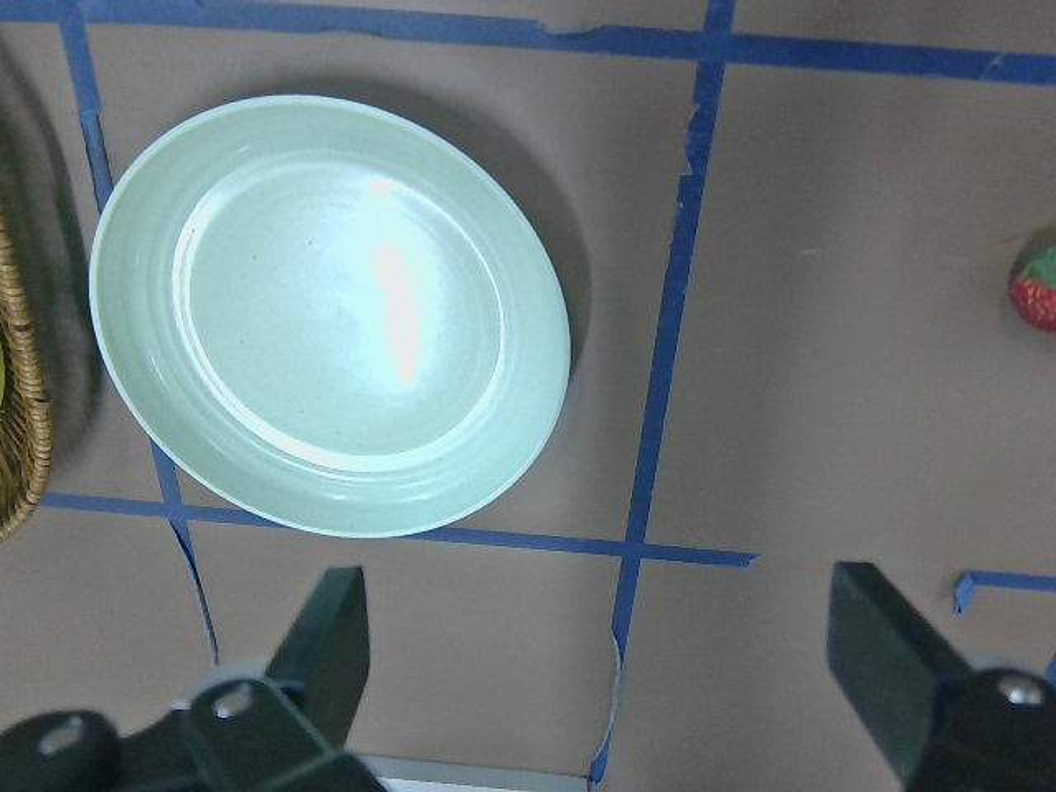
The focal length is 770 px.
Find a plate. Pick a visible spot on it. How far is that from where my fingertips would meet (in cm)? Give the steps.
Where the fingertips would meet: at (596, 581), depth: about 15.9 cm
Plate: at (327, 306), depth: about 32.7 cm
Ahead = object depth - fingertip depth = 32.7 - 15.9 = 16.8 cm
Right of the fingertips: about -10.2 cm
Down from the fingertips: about -7.6 cm
Total distance = sqrt(ahead^2 + right^2 + down^2) = sqrt(16.8^2 + (-10.2)^2 + (-7.6)^2) = 21.1 cm
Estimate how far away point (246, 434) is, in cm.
35.6
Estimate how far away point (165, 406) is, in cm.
33.9
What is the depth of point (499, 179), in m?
0.30
